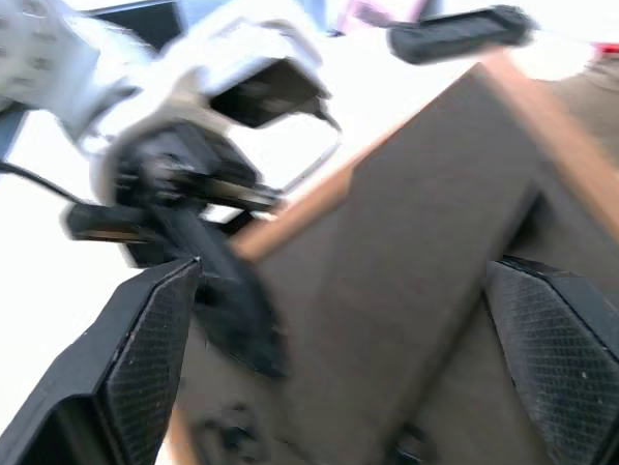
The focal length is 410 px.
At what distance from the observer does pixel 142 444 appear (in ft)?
0.221

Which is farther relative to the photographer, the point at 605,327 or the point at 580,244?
the point at 580,244

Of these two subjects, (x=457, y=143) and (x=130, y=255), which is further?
(x=130, y=255)

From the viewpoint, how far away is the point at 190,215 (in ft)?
0.469

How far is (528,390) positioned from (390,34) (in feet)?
2.028

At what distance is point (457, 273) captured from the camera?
10.4 centimetres

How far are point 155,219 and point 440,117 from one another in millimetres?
103

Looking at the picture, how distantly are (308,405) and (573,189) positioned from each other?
0.088 meters

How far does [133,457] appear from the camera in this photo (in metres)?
0.064

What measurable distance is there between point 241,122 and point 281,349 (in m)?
0.106

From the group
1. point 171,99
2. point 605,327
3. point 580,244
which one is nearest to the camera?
point 605,327

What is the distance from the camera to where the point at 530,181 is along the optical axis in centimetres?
10.0

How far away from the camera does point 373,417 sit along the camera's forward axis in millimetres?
110

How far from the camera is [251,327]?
0.116m

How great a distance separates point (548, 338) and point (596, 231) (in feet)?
0.122

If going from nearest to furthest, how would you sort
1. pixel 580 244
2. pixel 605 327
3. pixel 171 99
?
pixel 605 327
pixel 580 244
pixel 171 99

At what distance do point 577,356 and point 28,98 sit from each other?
0.726 ft

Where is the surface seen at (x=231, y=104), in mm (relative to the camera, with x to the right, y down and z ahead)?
(-33, -53, 168)

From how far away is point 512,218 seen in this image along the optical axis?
0.100m

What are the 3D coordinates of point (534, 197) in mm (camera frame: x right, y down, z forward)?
(55, -9, 100)

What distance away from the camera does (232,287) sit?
122 millimetres

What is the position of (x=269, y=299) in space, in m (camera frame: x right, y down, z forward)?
(-0.012, 0.020, 0.124)

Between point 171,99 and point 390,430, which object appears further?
point 171,99
